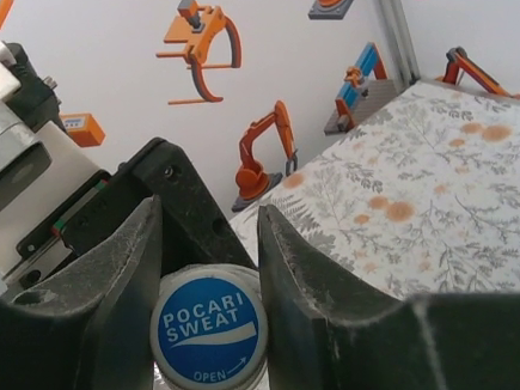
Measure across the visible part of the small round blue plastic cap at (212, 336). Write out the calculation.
Real size ≈ 2.7 cm
Edges: (151, 336), (267, 336)
Size in the image = 267 - 151 = 116 px
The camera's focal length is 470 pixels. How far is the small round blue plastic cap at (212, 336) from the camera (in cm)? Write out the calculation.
Distance = focal length * real size / size in the image = 470 * 2.7 / 116 = 10.9 cm
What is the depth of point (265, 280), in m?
0.117
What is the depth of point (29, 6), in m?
0.672
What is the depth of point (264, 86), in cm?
87.4
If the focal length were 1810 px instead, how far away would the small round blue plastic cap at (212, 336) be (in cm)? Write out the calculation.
Distance = focal length * real size / size in the image = 1810 * 2.7 / 116 = 42.1 cm
